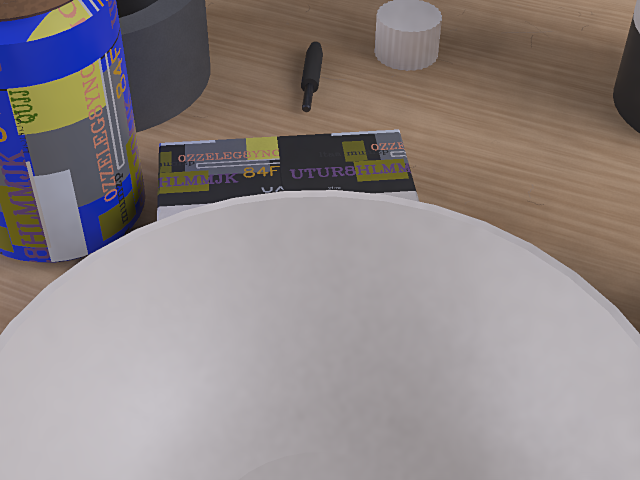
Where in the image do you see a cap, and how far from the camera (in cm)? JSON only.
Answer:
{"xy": [407, 34], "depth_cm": 43.3}

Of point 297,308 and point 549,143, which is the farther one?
point 549,143

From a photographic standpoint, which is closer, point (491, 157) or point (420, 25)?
point (491, 157)

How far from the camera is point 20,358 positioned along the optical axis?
9.71 inches

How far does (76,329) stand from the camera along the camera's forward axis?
26.4cm

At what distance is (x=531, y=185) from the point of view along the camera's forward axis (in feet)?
1.266

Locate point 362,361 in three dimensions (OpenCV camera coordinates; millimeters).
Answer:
(13, 38, 297)

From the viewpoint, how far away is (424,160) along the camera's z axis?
0.397m

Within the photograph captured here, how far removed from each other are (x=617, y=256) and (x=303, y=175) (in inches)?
4.79

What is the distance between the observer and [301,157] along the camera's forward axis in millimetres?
352

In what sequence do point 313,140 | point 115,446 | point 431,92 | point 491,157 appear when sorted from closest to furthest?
point 115,446
point 313,140
point 491,157
point 431,92

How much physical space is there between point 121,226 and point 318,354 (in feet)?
0.322

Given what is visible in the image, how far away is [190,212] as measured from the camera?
0.277m

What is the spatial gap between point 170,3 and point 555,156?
0.567ft

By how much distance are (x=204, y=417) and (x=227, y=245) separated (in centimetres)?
5.2

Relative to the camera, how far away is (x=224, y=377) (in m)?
0.293

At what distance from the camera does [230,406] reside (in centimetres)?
29.1

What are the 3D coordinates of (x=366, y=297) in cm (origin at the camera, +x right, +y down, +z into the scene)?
(1.4, 1.8, 29.6)
